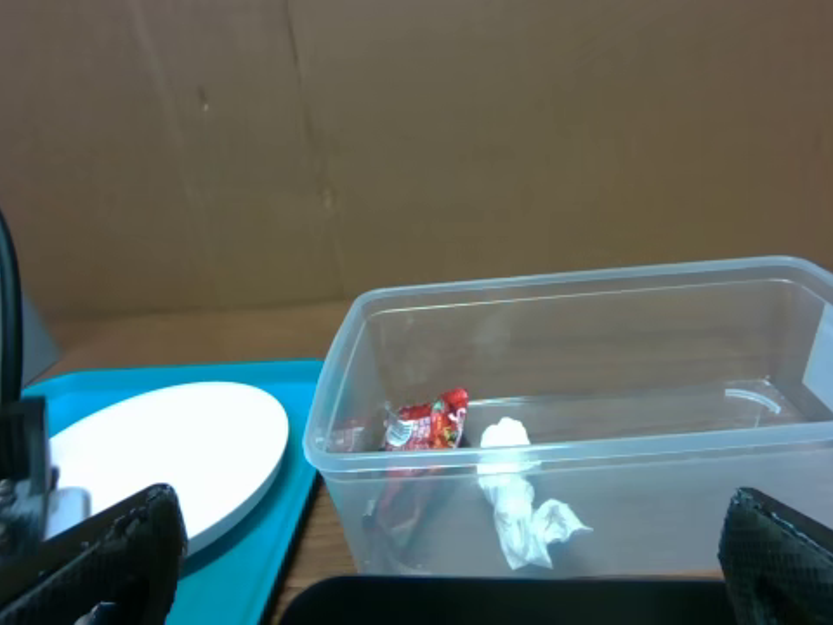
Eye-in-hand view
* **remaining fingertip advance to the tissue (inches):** 5.4
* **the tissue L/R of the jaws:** right
